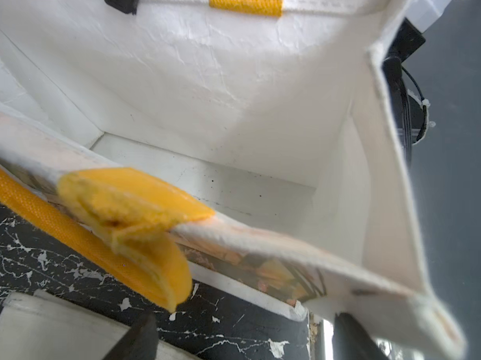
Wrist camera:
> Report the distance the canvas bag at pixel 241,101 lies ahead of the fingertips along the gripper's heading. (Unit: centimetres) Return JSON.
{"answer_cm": 13.5}
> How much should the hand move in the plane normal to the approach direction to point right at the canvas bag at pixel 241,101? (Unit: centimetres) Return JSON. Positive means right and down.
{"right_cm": -0.5, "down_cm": -4.8}
